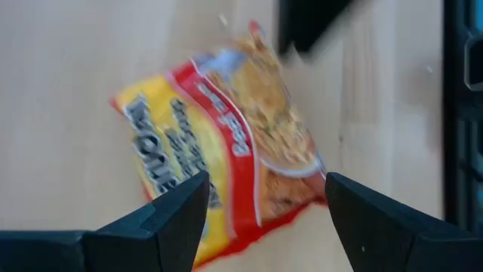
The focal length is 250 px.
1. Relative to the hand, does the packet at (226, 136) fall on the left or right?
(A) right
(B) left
(B) left
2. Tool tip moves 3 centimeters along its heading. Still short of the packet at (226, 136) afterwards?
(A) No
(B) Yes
(B) Yes
